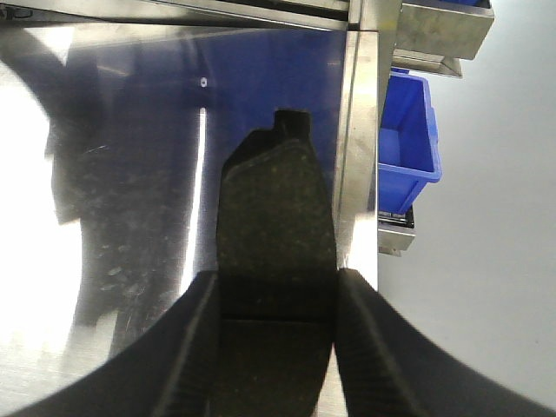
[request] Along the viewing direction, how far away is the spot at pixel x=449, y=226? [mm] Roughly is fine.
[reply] Approx. 1370 mm
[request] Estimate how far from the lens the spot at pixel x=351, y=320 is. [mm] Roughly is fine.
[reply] Approx. 100 mm
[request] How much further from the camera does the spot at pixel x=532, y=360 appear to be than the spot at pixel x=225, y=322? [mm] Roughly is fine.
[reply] Approx. 996 mm
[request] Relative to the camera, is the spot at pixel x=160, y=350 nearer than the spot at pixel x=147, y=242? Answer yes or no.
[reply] Yes
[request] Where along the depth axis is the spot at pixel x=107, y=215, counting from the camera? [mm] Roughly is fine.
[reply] Approx. 380 mm
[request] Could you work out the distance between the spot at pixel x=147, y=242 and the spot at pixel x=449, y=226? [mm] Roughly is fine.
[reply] Approx. 1208 mm
